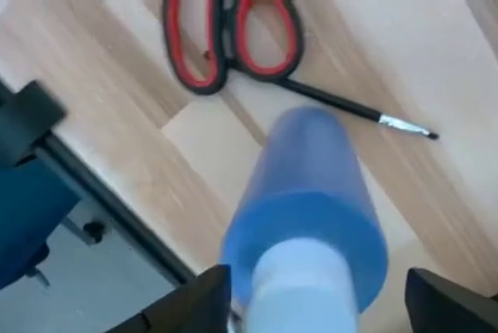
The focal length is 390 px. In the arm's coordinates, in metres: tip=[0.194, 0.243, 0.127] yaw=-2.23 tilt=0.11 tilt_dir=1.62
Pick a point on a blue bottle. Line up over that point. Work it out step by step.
Blue bottle: at (305, 238)
Where the gripper would land: (322, 283)
Error right in the picture ≈ -0.006 m
Error up in the picture ≈ 0.014 m
Picture right, in the arm's axes = (cos(yaw), sin(yaw)) = (cos(-2.23), sin(-2.23)) = (-0.612, -0.790)
Picture up, in the arm's axes = (-sin(yaw), cos(yaw)) = (0.790, -0.612)
Move = error right × picture right + error up × picture up = -0.006 × (-0.612, -0.790) + 0.014 × (0.790, -0.612) = (0.015, -0.004) m
New position = tip + move = (0.194, 0.243) + (0.015, -0.004) = (0.209, 0.239) m
Distance to move = √(0.015² + (-0.004)²) = 0.016 m
Lined up already (within 0.02 m)? 0.016 < 0.02, so yes
